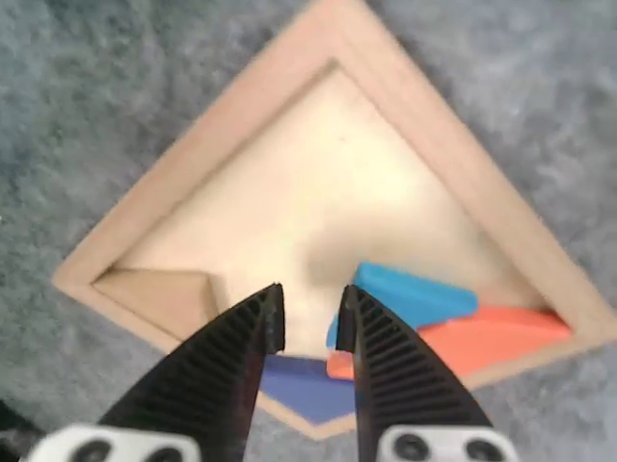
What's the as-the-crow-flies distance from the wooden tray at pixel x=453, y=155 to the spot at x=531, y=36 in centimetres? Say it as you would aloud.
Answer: three centimetres
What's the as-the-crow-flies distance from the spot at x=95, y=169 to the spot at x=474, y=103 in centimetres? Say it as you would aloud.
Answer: ten centimetres
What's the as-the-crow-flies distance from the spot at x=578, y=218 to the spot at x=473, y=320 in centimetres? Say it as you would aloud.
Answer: four centimetres
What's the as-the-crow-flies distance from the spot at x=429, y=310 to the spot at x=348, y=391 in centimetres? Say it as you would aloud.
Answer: five centimetres
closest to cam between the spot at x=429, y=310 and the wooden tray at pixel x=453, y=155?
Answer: the wooden tray at pixel x=453, y=155
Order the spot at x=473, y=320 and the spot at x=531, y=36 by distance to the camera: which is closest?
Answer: the spot at x=531, y=36
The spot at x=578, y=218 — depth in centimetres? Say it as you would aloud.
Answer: eleven centimetres
